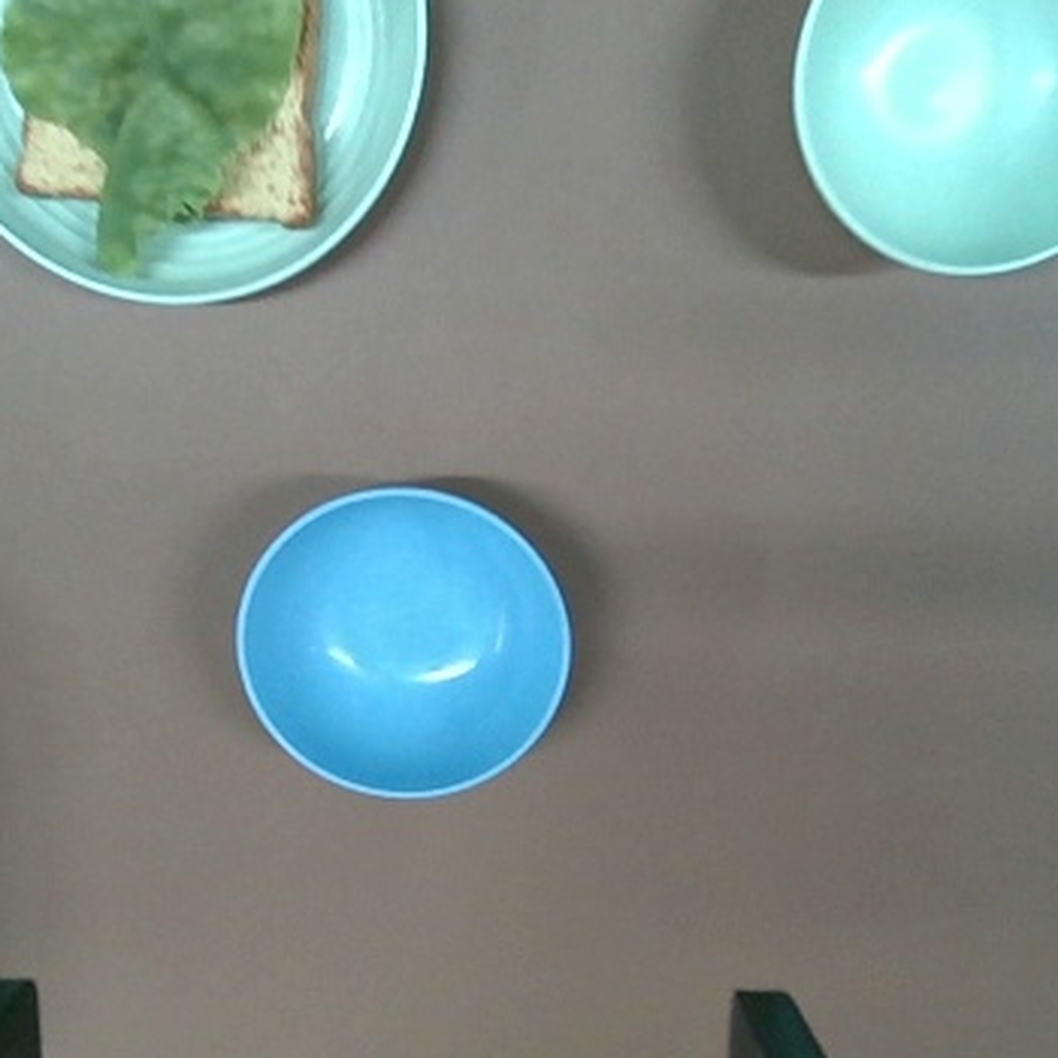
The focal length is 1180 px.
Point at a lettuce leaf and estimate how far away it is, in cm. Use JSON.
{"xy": [152, 25], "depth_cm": 42.5}
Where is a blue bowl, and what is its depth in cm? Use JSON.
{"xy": [400, 627], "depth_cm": 52.1}
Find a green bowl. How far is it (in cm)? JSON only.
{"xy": [1005, 22], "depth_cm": 43.0}
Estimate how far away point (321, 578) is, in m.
0.50
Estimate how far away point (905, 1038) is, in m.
0.59
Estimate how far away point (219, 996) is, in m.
0.60
